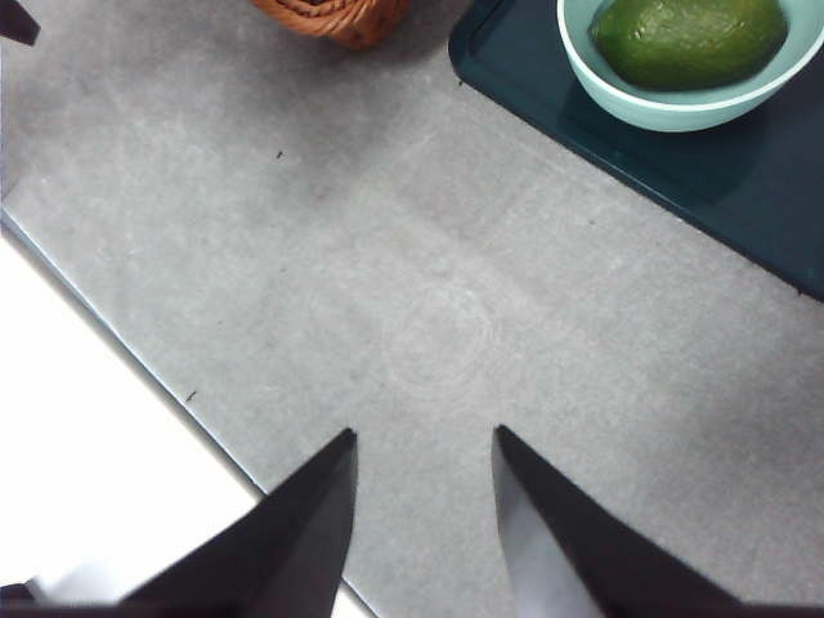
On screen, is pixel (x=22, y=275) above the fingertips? Yes.
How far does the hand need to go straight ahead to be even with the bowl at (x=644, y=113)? 181 millimeters.
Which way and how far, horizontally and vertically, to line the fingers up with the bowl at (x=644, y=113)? Right 103 millimeters, then up 58 millimeters.
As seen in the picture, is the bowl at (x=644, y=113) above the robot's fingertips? Yes.
